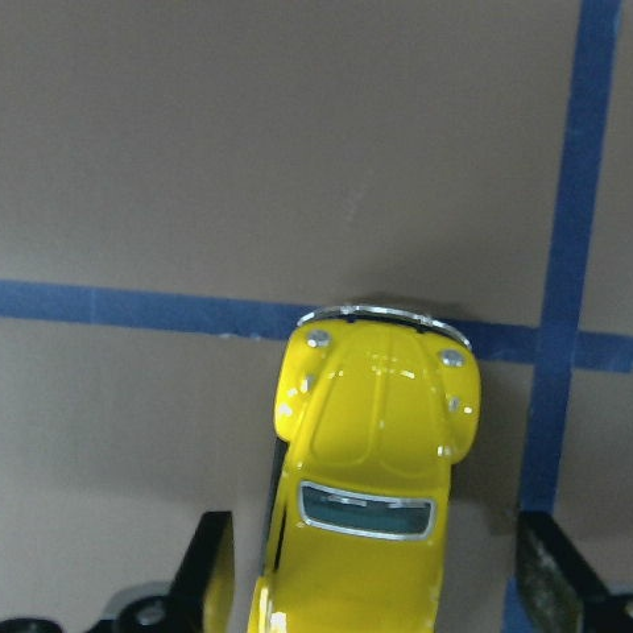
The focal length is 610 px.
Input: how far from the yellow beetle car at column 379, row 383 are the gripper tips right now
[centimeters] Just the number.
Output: 4.9
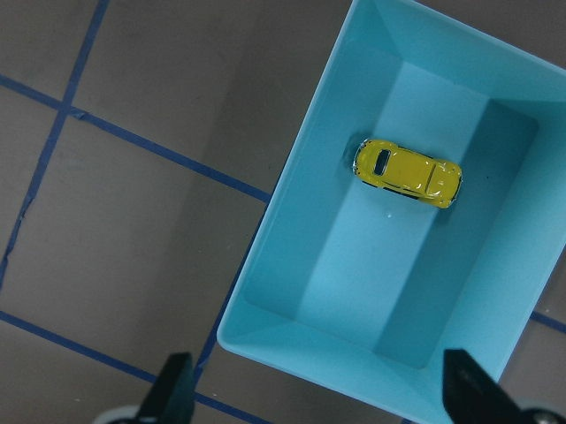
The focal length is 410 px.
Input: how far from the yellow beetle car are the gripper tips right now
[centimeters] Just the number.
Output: 27.6
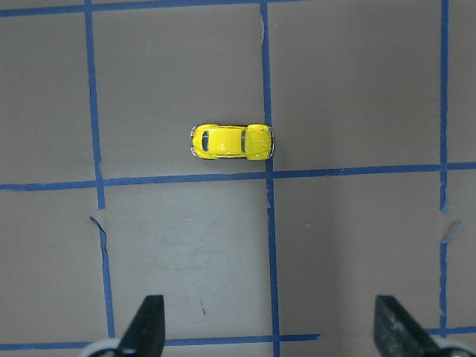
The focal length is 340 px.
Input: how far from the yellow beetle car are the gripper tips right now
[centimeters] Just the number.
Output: 30.4
